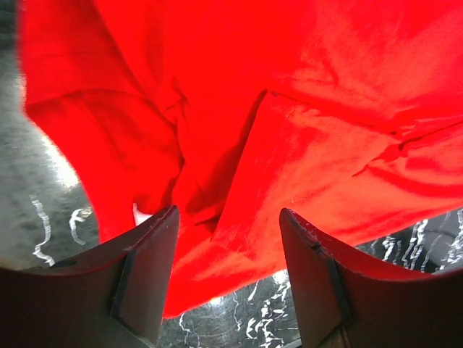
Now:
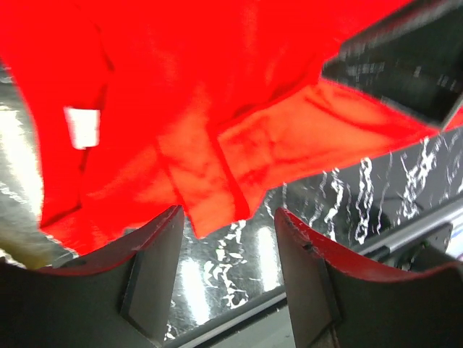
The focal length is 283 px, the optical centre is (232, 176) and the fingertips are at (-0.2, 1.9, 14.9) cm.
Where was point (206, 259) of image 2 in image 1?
[250, 317]
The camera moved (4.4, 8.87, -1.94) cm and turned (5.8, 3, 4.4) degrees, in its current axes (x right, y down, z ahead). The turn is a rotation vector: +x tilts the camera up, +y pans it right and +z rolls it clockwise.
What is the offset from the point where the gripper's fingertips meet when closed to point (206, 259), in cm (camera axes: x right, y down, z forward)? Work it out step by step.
In image 1: (250, 317)
Lens distortion: small
Without the rotation = (250, 317) rotated by (-5.8, -3, -4.4) degrees = (248, 353)
Parallax in y = 353 - 259 = 94 px
Pixels from centre = 353 - 176 = 177 px
Depth = (focal length · move down - pixels from centre · move ahead) / parallax = (283 · 8.87 - 177 · (-1.94)) / 94 = (2510.21 - (-343.38)) / 94 = 2853.59 / 94 = 30.4 cm
Right of the camera = (x - centre x) · depth / focal length = (206 - 232) · 30.4 / 283 = -2.8 cm
Down from the camera = (y - centre y) · depth / focal length = (259 - 176) · 30.4 / 283 = 8.9 cm
From the fingertips = (right, down, depth) - fingertips = (-2.8, 8.9, 30.4) - (-0.2, 1.9, 14.9) = (-2.6, 7.0, 15.5) cm
Between the fingers? no
